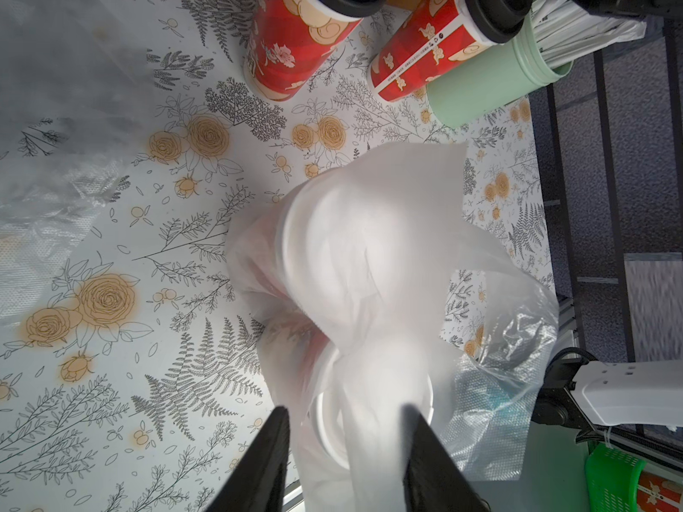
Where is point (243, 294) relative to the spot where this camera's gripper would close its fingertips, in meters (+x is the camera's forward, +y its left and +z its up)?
(0.214, 0.105, 0.012)

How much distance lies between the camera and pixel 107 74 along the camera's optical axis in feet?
0.84

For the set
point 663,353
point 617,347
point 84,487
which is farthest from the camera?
point 617,347

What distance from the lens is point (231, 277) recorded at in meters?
0.30

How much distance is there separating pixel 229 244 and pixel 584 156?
71.4 cm

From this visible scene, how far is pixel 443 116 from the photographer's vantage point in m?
0.45

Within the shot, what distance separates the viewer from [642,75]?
507mm

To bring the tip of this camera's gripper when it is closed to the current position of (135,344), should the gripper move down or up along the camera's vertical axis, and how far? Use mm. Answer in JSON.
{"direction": "down", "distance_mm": 27}

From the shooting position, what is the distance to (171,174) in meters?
0.28

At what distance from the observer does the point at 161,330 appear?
273mm

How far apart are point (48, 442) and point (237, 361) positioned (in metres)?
0.15

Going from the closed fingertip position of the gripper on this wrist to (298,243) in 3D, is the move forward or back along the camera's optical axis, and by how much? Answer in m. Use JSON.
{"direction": "forward", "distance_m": 0.054}

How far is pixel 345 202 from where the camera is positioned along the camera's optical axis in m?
0.15

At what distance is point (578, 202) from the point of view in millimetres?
626

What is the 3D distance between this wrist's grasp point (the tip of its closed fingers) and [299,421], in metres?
0.09

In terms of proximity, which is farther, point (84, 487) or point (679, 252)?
point (679, 252)

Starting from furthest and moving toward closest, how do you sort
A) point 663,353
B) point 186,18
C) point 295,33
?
1. point 663,353
2. point 186,18
3. point 295,33

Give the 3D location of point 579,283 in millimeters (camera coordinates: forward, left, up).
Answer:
(657, -542, -58)

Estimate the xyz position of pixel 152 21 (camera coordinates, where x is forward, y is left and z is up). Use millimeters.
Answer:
(273, 182, 210)

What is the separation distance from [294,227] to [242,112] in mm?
226

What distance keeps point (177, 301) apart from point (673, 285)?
81.0 centimetres

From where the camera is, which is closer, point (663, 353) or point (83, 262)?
point (83, 262)

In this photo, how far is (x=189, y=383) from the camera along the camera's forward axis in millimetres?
285

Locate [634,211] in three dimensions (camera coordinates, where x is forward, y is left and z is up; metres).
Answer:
(0.553, -0.562, 0.080)

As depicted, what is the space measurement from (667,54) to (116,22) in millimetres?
787

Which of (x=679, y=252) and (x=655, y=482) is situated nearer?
(x=679, y=252)

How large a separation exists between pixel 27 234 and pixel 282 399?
239 mm
